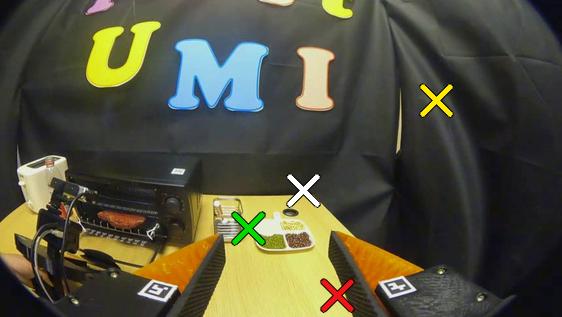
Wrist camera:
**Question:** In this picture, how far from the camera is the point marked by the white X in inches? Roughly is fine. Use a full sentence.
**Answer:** From where the picture was taken, the point marked by the white X is about 33 inches away.

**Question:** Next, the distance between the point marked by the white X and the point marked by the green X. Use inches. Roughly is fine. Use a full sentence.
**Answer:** The point marked by the white X and the point marked by the green X sit about 14 inches from each other.

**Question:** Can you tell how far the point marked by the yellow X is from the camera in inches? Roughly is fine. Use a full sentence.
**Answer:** The estimated depth of the point marked by the yellow X from the camera is 25 inches.

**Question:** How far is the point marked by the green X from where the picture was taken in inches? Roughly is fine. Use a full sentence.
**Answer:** The point marked by the green X sits 22 inches from the camera.

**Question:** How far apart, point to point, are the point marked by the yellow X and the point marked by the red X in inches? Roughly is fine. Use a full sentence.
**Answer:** The segment joining the point marked by the yellow X and the point marked by the red X has a length of 32 inches.

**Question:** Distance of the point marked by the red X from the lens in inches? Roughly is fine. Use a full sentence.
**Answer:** The distance from the camera to the point marked by the red X comes out to 12 inches.

